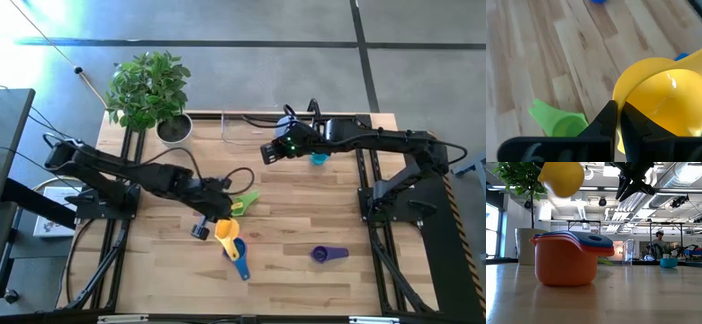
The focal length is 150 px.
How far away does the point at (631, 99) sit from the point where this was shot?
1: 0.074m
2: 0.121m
2
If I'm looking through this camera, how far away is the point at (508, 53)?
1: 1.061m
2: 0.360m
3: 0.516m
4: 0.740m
2
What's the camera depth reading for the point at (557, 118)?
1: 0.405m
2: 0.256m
2
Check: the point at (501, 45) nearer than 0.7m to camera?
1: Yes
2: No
1
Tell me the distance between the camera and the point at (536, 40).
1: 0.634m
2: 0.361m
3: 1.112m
2
